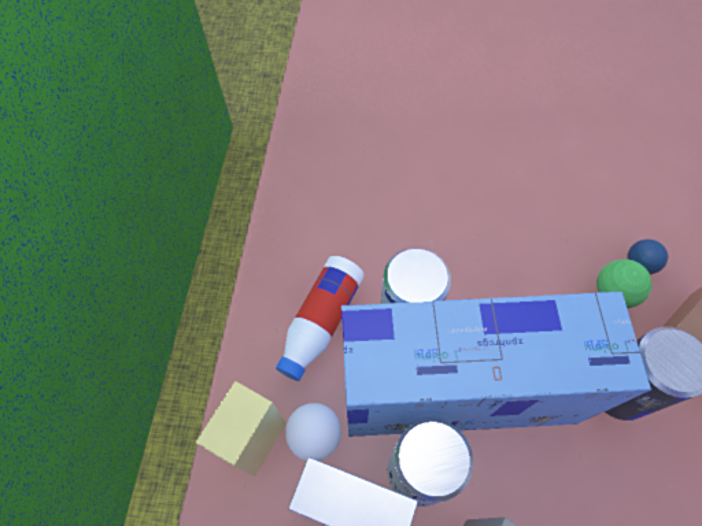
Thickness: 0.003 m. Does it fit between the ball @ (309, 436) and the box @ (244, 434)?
yes
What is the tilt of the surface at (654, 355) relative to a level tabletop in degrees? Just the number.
0
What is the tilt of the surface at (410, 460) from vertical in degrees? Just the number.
90
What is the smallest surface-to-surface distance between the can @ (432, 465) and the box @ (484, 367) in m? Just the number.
0.006
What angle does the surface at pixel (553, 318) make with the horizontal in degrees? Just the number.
0
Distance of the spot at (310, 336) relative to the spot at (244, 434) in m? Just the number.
0.137
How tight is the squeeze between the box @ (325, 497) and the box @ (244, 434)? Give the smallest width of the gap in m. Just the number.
0.055
